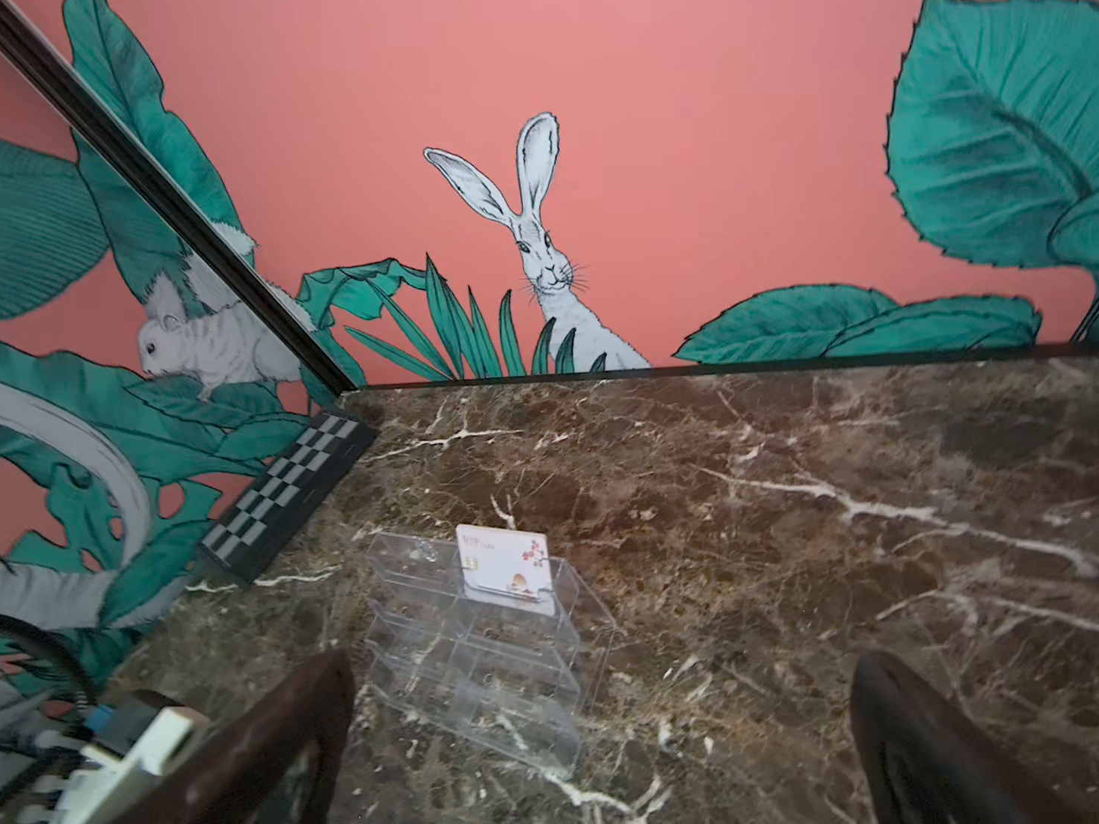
The width of the card near (505, 557) is 4.9 centimeters.
